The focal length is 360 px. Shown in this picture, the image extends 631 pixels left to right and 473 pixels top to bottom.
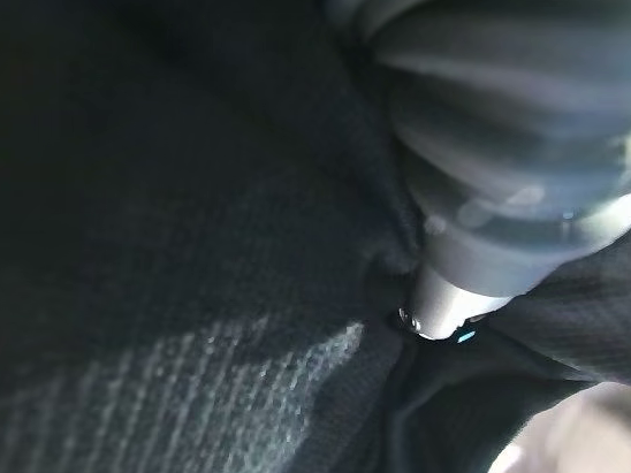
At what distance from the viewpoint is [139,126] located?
52 millimetres

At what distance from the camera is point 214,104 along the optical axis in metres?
0.059

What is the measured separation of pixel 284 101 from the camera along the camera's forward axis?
6.3cm

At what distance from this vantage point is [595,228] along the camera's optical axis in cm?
6.2

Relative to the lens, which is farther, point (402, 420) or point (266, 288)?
point (402, 420)

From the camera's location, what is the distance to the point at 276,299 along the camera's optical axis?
0.061 metres

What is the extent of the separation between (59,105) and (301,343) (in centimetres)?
4.9

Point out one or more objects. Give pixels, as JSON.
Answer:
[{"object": "dark fabric", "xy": [167, 257]}]

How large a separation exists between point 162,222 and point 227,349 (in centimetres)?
2.1

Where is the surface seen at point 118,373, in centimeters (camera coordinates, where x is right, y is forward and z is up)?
(-2.5, 4.4, -1.7)

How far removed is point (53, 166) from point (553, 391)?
0.112 meters

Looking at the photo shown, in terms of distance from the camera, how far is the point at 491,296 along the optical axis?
0.070 m

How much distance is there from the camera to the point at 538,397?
0.292ft

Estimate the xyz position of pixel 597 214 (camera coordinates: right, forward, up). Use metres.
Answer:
(0.047, 0.061, 0.004)

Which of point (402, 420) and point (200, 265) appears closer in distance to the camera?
point (200, 265)

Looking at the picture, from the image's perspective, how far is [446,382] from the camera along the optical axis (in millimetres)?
92
